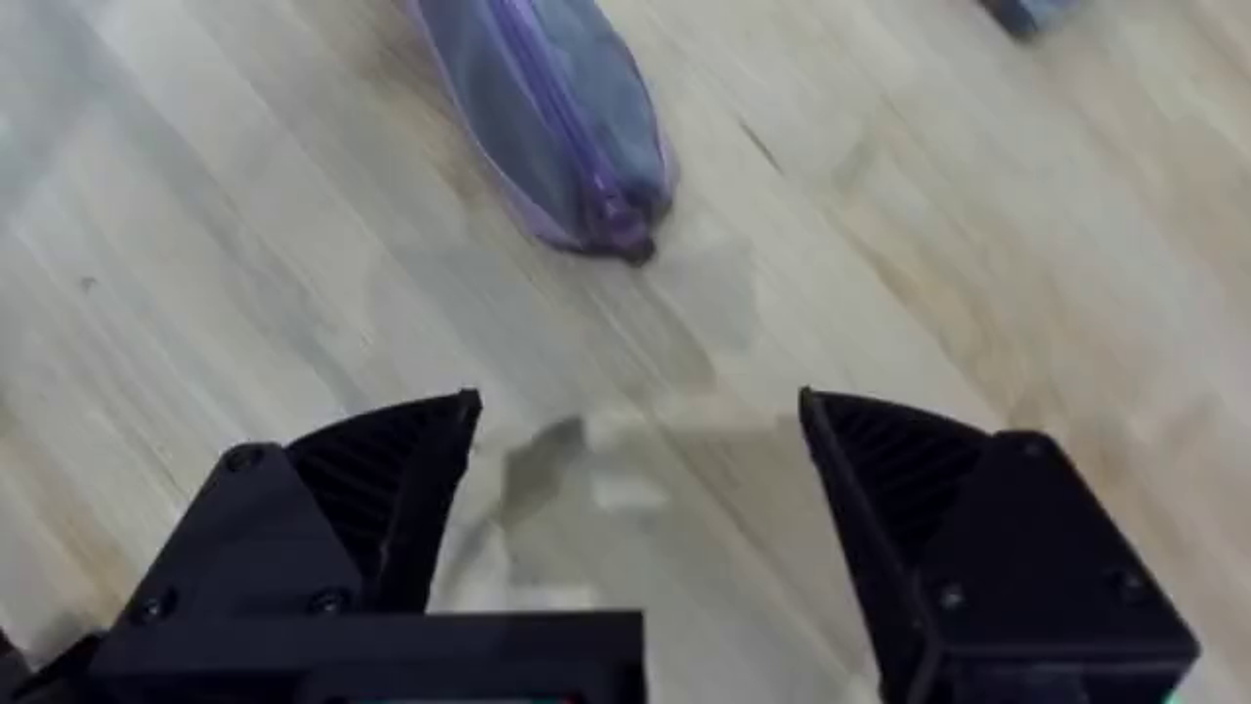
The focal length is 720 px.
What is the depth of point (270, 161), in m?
0.373
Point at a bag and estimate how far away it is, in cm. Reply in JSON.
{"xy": [536, 61], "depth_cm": 29.2}
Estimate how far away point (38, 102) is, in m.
0.376
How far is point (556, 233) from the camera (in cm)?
34.8
